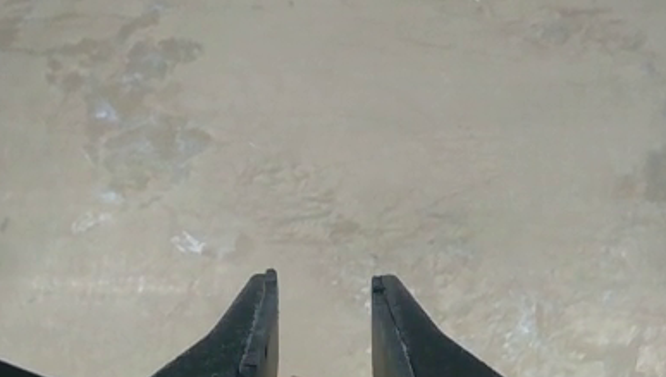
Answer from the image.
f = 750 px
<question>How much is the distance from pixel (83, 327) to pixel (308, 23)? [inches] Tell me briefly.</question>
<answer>Straight-line distance, pixel (83, 327) to pixel (308, 23): 10.9 inches.</answer>
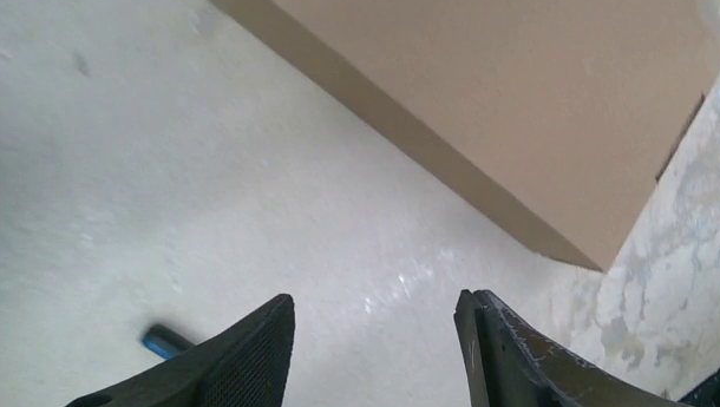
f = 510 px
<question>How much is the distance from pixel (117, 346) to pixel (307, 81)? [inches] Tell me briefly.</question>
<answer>Straight-line distance, pixel (117, 346) to pixel (307, 81): 6.4 inches.</answer>
